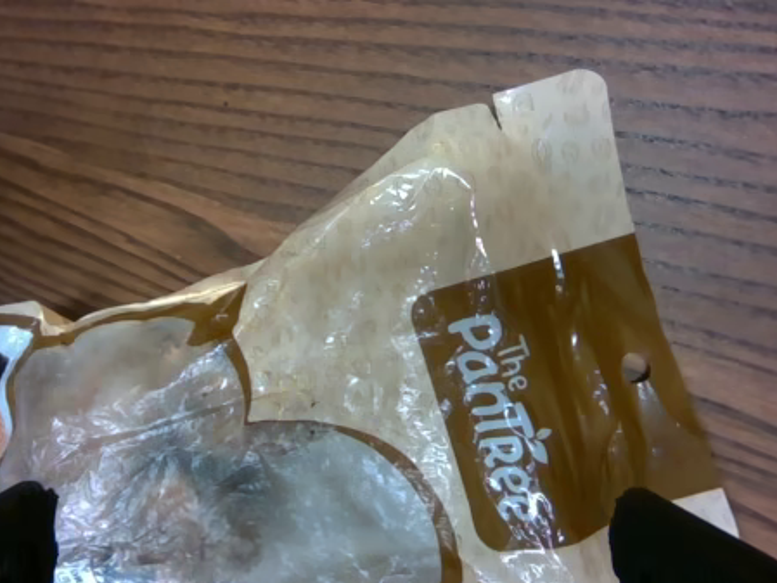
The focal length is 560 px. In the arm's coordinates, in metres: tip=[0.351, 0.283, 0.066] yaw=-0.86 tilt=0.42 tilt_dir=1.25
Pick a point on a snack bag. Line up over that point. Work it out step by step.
Snack bag: pixel (338, 438)
Going straight down, the gripper lands at: (388, 435)
Offset right in the picture ≈ -0.013 m
Offset up in the picture ≈ -0.003 m
Picture right, in the arm's axes = (cos(yaw), sin(yaw)) = (cos(-0.86), sin(-0.86)) = (0.652, -0.758)
Picture up, in the arm's axes = (-sin(yaw), cos(yaw)) = (0.758, 0.652)
Move = offset right * picture right + offset up * picture up = -0.013 * (0.652, -0.758) + (-0.003) * (0.758, 0.652) = (-0.011, 0.008) m
Goal = tip + move = (0.351, 0.283) + (-0.011, 0.008) = (0.340, 0.291) m
Length of the move = sqrt((-0.011)^2 + 0.008^2) = 0.014 m
Lined up before moving (within 0.02 m)? 0.014 < 0.02, so yes
